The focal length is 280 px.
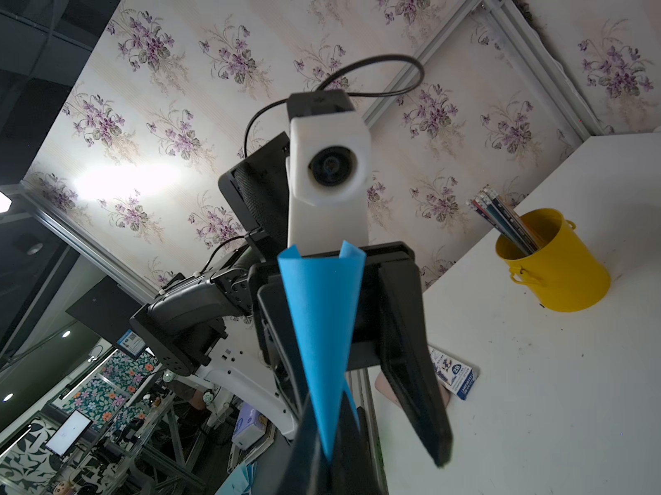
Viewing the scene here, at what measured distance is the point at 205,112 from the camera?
64.8cm

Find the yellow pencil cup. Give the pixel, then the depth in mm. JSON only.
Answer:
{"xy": [552, 262], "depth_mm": 381}

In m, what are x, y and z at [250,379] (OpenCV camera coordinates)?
(-0.128, 0.196, 0.440)

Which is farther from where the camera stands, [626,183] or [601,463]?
[626,183]

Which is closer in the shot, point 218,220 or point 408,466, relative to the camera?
point 408,466

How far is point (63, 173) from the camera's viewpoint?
2.202 feet

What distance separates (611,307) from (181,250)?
33.74 inches

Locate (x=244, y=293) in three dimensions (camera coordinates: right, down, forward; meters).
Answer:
(-0.095, 0.047, 0.305)

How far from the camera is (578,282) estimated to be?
1.282ft

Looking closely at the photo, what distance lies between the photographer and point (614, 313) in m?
0.373

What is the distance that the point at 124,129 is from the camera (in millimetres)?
650

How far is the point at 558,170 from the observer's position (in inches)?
25.18

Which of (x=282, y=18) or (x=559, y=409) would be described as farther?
(x=282, y=18)

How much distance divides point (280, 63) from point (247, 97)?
0.103m

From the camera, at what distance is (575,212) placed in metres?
0.527

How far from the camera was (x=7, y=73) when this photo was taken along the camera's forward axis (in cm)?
187.1

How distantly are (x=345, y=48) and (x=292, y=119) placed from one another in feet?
1.920

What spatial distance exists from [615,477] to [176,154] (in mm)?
874
